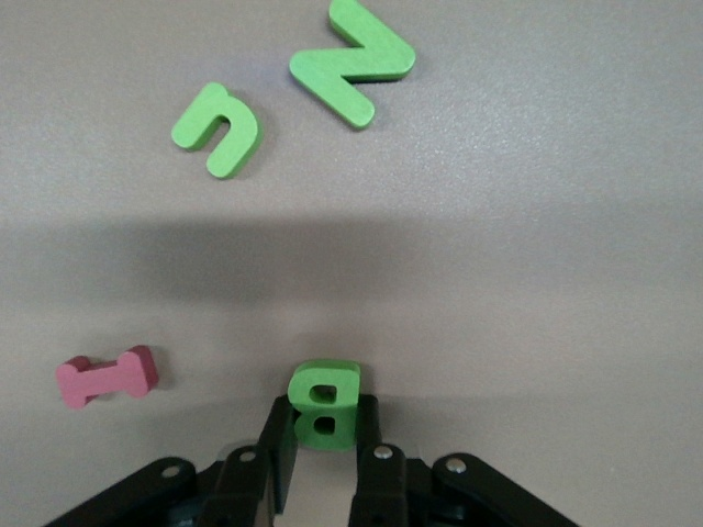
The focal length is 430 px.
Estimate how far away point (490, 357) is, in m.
0.151
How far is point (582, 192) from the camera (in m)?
0.141
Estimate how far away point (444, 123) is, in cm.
13.9
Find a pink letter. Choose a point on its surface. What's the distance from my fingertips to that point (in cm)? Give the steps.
Where the fingertips would meet: pixel (325, 420), depth: about 16.4 cm
Pink letter: pixel (107, 377), depth: about 14.6 cm
Ahead = object depth - fingertip depth = 14.6 - 16.4 = -1.8 cm
Right of the fingertips: about -7.4 cm
Down from the fingertips: about -2.1 cm
Distance = sqrt(ahead^2 + right^2 + down^2) = sqrt((-1.8)^2 + (-7.4)^2 + (-2.1)^2) = 7.9 cm
